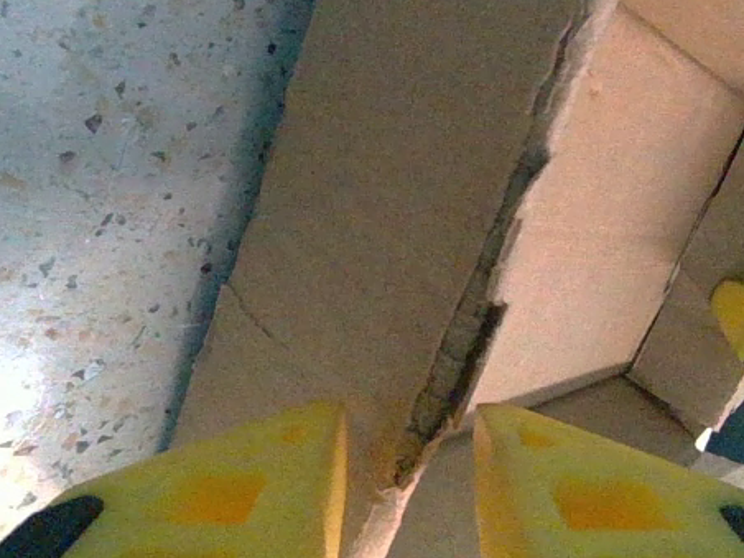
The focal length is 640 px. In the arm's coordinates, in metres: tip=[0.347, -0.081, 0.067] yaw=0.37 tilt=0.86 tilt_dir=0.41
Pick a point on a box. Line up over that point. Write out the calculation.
Box: at (563, 12)
Spot straight below the gripper: (381, 418)
Offset right in the picture ≈ 0.024 m
Offset up in the picture ≈ 0.058 m
Picture right, in the arm's axes = (cos(yaw), sin(yaw)) = (cos(0.37), sin(0.37)) = (0.932, 0.362)
Picture up, in the arm's axes = (-sin(yaw), cos(yaw)) = (-0.362, 0.932)
Move = offset right × picture right + offset up × picture up = 0.024 × (0.932, 0.362) + 0.058 × (-0.362, 0.932) = (0.001, 0.063) m
Goal = tip + move = (0.347, -0.081) + (0.001, 0.063) = (0.348, -0.018) m
Distance to move = √(0.001² + 0.063²) = 0.063 m
Lined up to begin with (within 0.02 m)? 0.063 ≥ 0.02, so no
